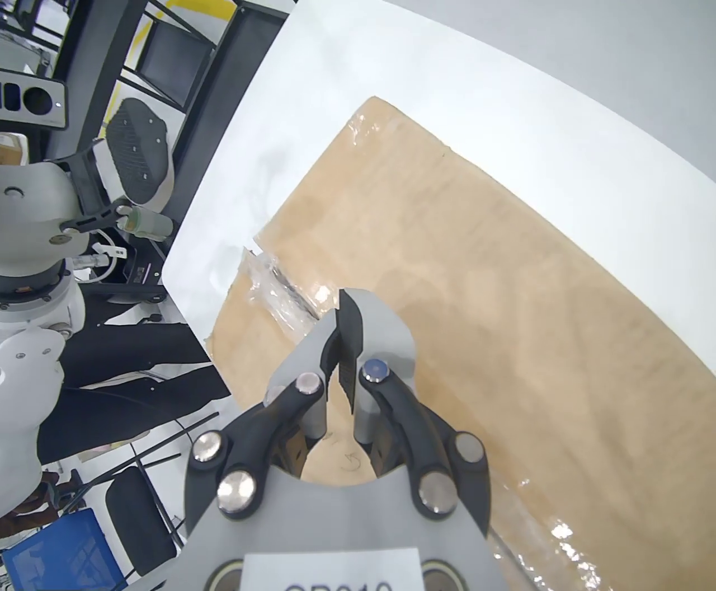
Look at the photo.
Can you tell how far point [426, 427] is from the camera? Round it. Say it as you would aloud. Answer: seven centimetres
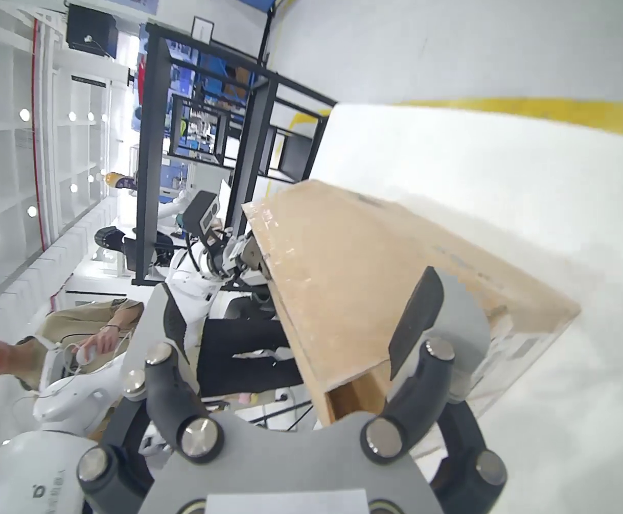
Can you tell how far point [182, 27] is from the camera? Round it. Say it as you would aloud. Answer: two hundred eighty-two centimetres
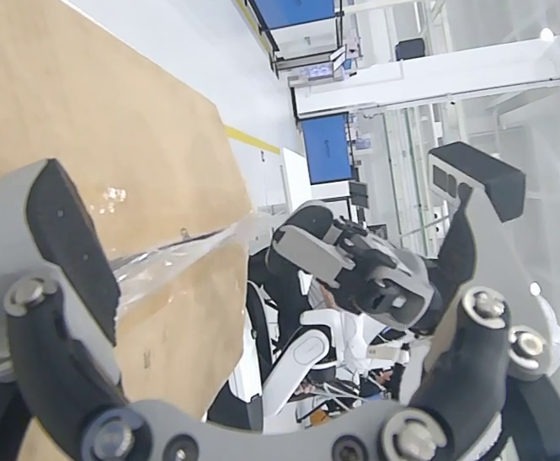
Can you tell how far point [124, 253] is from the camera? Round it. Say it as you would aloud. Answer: nineteen centimetres
